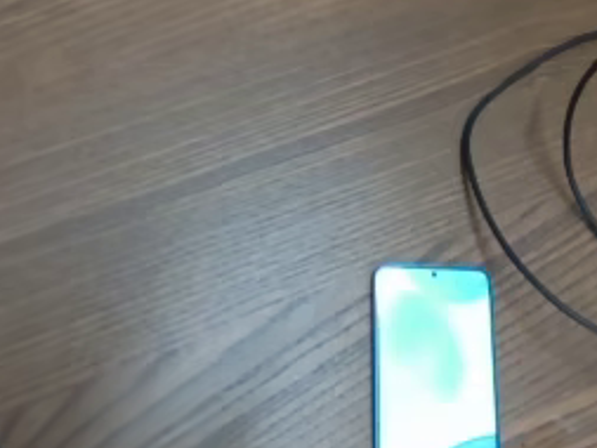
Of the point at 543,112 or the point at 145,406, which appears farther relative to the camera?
the point at 543,112

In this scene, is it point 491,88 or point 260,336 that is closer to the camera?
point 260,336

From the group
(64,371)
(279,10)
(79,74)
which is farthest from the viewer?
(279,10)

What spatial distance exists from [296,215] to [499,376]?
0.161 metres

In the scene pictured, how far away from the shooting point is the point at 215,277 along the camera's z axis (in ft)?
1.519

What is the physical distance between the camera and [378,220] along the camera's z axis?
0.486m

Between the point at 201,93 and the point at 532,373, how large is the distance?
273mm

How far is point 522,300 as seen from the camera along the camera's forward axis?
1.598ft

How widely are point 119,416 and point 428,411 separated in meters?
0.175

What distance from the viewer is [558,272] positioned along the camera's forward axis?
49.5cm

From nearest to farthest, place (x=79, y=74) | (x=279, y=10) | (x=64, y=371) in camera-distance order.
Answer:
(x=64, y=371) < (x=79, y=74) < (x=279, y=10)

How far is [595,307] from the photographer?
494 millimetres

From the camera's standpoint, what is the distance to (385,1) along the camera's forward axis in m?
0.525

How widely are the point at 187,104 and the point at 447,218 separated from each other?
18.0 centimetres

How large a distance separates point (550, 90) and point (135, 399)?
0.341 metres

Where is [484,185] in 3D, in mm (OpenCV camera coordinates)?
(125, -26, 502)

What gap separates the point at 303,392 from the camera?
17.89 inches

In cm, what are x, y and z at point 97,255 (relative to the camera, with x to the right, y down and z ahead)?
(-11.4, 1.8, 45.6)

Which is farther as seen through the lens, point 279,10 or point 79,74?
point 279,10

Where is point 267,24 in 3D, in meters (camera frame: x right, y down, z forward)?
(-0.019, -0.132, 0.507)

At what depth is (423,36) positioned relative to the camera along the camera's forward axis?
52.3 centimetres

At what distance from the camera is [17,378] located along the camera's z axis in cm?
43.5

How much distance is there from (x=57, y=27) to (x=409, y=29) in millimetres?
228
